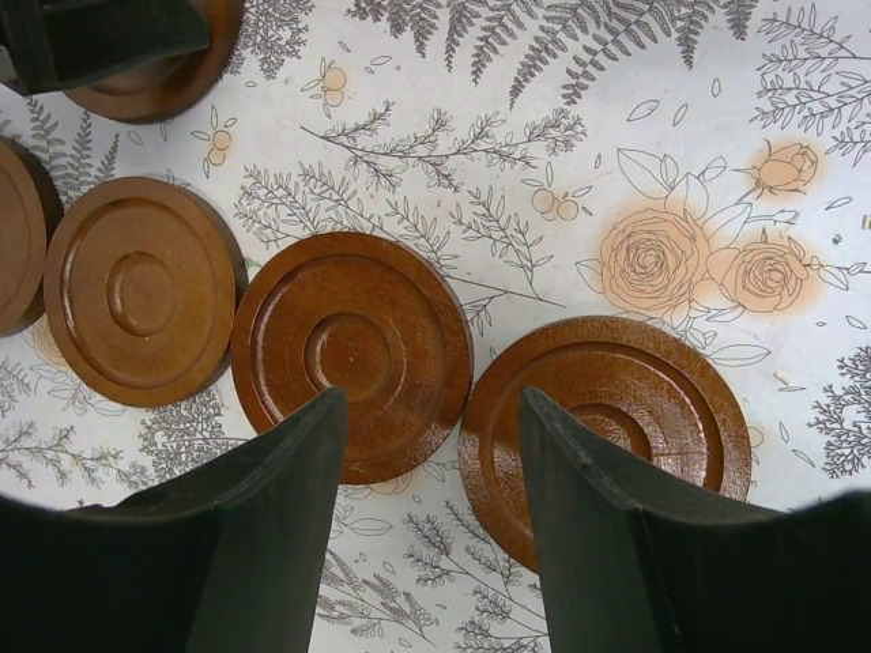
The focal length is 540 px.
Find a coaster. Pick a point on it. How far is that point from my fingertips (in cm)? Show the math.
Where the fingertips would meet: at (430, 401), depth ~ 14.9 cm
Coaster: at (349, 312), depth ~ 23.2 cm
Ahead = object depth - fingertip depth = 23.2 - 14.9 = 8.3 cm
Right of the fingertips ~ -3.6 cm
Down from the fingertips ~ -2.8 cm
Straight-line distance = sqrt(ahead**2 + right**2 + down**2) = sqrt(8.3**2 + (-3.6)**2 + (-2.8)**2) = 9.5 cm
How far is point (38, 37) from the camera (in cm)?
16.0
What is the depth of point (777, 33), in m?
0.190
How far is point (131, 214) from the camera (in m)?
0.251
